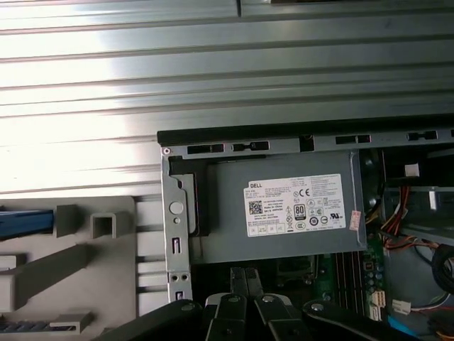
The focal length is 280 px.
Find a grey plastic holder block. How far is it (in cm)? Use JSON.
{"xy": [115, 224], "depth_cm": 32.7}
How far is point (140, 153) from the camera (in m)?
0.375
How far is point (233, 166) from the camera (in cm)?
21.7
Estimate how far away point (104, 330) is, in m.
0.351
